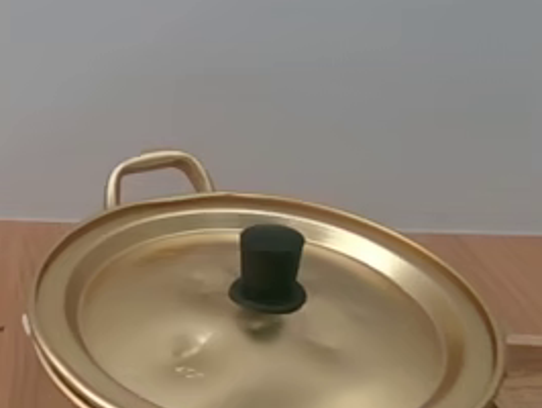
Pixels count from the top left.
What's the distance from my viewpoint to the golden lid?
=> Maybe 27.3 cm.
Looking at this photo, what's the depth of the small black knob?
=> Somewhere near 27.3 cm.
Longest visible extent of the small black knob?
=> Best guess, 3.2 cm.
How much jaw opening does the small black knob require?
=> It measures about 2.0 cm.
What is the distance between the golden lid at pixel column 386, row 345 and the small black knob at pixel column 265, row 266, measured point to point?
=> Looks like 5.0 cm.
